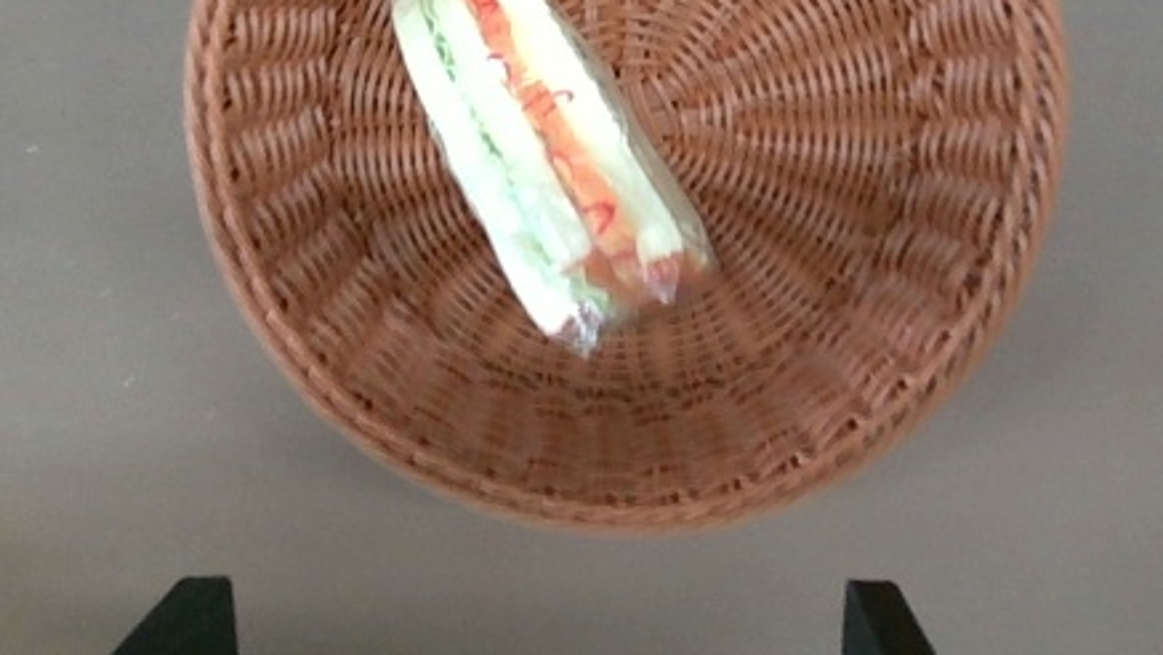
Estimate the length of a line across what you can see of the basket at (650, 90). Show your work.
Real size ≈ 28.9 cm
Edge pixels: (184, 90), (1063, 90)
Size in the image = 1063 - 184 = 879 px
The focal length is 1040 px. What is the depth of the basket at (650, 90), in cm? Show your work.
Distance from the camera = focal length · real size / size in the image = 1040 · 28.9 / 879 = 34.2 cm
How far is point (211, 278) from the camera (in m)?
0.41
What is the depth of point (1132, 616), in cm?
44.8
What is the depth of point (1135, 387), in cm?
42.2
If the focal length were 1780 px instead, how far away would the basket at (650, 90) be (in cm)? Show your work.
Distance from the camera = focal length · real size / size in the image = 1780 · 28.9 / 879 = 58.5 cm
